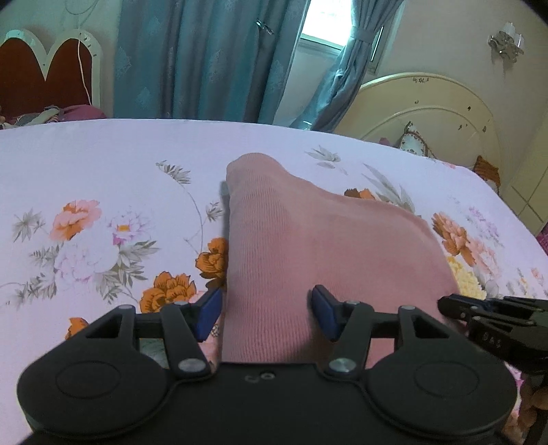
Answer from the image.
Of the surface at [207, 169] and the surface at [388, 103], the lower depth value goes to the surface at [207, 169].
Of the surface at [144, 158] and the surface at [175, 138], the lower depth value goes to the surface at [144, 158].
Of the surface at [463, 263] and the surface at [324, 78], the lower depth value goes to the surface at [463, 263].
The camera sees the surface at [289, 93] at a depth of 1.157 meters.
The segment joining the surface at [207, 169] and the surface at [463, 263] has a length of 0.392 meters.
